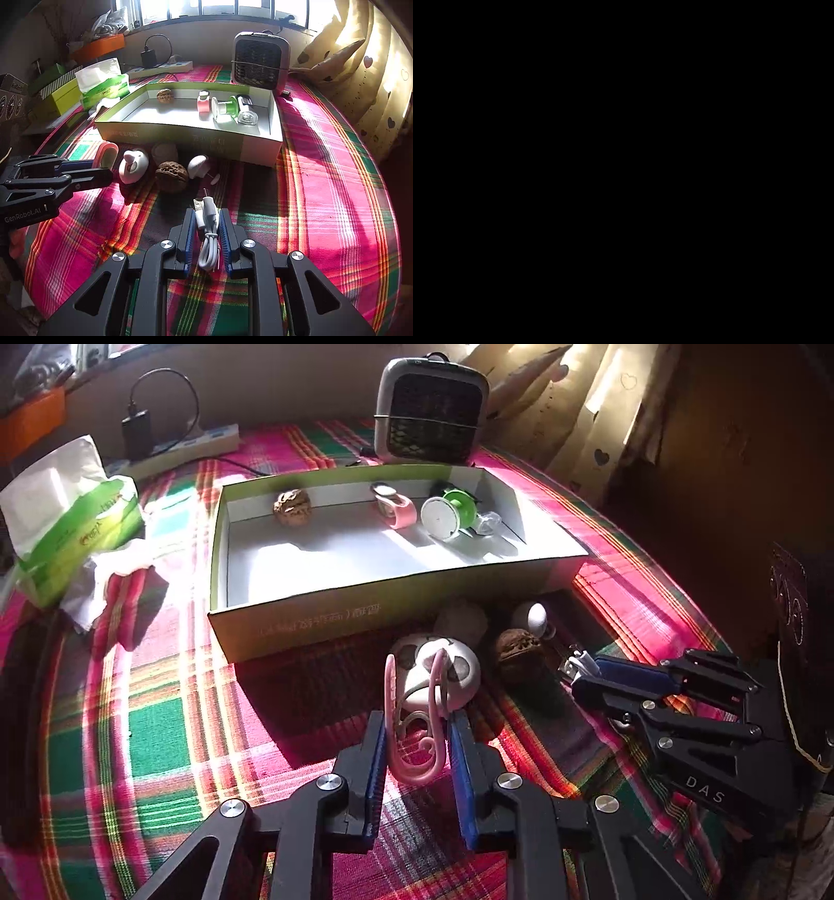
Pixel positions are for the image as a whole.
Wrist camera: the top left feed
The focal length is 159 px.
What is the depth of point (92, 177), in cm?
11.2
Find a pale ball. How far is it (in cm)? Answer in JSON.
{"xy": [165, 154], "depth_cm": 15.6}
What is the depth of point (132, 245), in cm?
11.3
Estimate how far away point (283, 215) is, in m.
0.124
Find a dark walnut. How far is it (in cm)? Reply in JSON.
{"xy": [172, 176], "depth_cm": 13.1}
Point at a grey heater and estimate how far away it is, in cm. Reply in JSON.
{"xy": [261, 63], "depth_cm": 23.3}
